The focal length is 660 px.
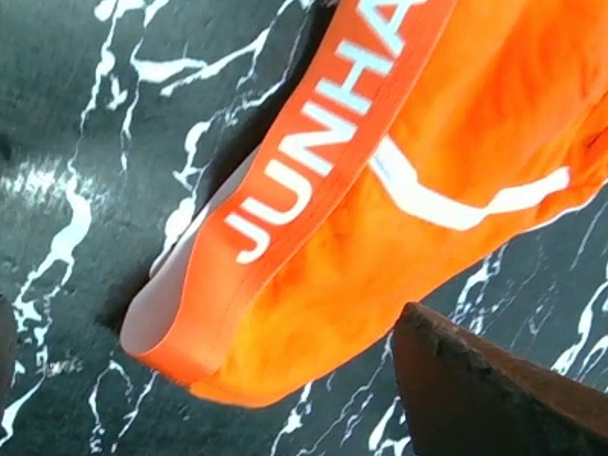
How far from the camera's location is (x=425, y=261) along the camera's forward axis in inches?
9.65

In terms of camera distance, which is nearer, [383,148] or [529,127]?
[383,148]

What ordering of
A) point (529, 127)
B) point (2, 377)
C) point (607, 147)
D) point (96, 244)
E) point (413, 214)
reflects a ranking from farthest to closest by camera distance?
1. point (607, 147)
2. point (529, 127)
3. point (413, 214)
4. point (96, 244)
5. point (2, 377)

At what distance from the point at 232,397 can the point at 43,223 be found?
9.4 centimetres

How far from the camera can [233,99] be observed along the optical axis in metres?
0.19

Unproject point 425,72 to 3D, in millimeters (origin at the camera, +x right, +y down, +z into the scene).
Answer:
(34, -45, 196)

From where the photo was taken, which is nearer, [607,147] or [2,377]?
[2,377]

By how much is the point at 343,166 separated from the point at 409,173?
0.03m

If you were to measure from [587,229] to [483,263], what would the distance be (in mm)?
86

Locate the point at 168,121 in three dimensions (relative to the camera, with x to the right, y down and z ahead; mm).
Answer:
(-38, -29, 179)

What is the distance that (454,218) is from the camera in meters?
0.24

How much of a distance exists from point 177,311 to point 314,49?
0.292 feet

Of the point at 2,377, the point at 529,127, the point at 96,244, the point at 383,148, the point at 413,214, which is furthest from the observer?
the point at 529,127

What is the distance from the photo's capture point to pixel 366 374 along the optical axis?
0.29m

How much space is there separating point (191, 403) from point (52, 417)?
5.3 centimetres

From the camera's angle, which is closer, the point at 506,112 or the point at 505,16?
the point at 505,16

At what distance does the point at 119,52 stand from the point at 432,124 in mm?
98

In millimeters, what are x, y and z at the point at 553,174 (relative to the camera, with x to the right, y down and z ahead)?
(103, -22, 292)

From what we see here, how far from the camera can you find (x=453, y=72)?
0.20 m

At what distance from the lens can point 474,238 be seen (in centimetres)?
26.5

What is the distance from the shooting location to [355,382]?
291mm

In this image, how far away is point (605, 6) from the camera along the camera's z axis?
10.18 inches

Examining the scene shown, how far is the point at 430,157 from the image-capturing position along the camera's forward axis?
0.22 m
